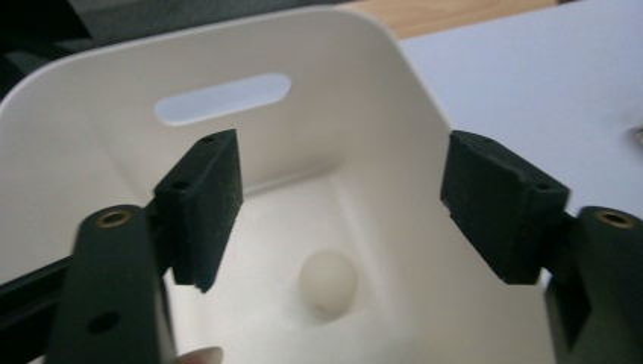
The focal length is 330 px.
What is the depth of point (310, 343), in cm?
23.0
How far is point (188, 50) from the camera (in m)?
0.17
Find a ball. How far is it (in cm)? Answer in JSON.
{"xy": [327, 281], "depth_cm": 24.8}
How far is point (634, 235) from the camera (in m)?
0.07
